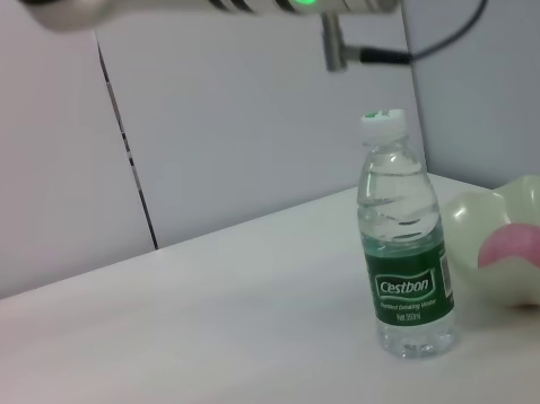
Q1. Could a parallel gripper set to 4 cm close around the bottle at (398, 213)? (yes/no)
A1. No.

